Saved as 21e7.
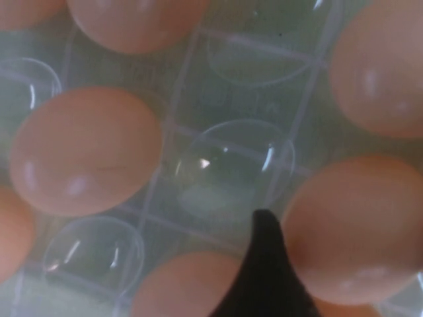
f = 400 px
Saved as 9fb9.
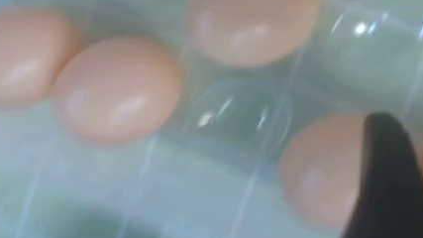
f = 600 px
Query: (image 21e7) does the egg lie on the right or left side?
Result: Left.
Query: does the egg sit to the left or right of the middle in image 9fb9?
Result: Left.
